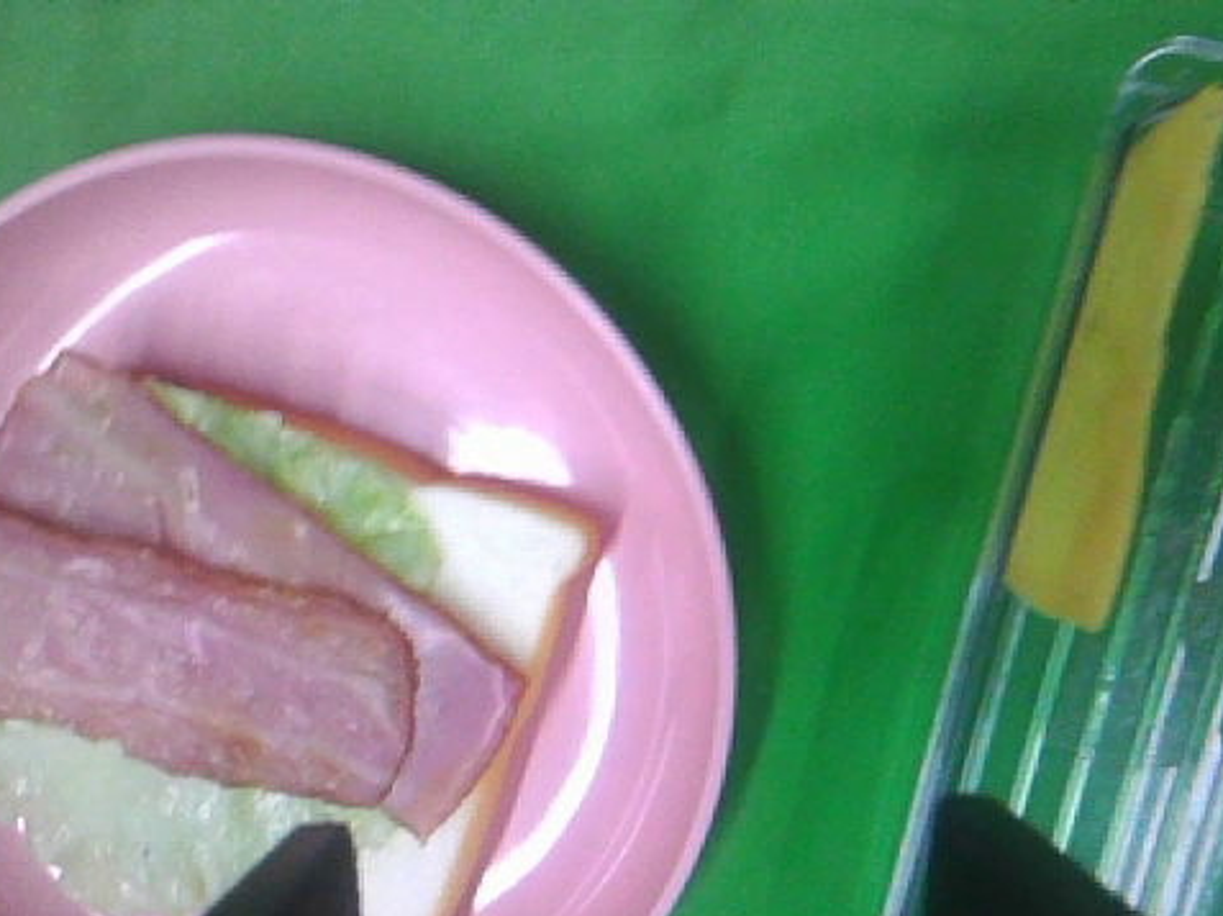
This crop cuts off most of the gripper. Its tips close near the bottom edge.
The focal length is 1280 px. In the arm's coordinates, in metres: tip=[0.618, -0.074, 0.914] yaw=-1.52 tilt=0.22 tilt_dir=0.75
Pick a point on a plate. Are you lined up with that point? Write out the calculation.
Plate: pixel (296, 270)
Going straight down, the gripper lands at: (708, 590)
Offset right in the image ≈ -0.096 m
Offset up in the image ≈ 0.062 m
Image right, in the arm's axes = (cos(yaw), sin(yaw)) = (cos(-1.52), sin(-1.52)) = (0.051, -0.999)
Image up, in the arm's axes = (-sin(yaw), cos(yaw)) = (0.999, 0.051)
Move = offset right × image right + offset up × image up = -0.096 × (0.051, -0.999) + 0.062 × (0.999, 0.051) = (0.057, 0.099) m
Target = tip + move = (0.618, -0.074) + (0.057, 0.099) = (0.675, 0.025) m
Distance to move = √(0.057² + 0.099²) = 0.114 m
Lined up (within 0.02 m)? 0.114 ≥ 0.02, so no
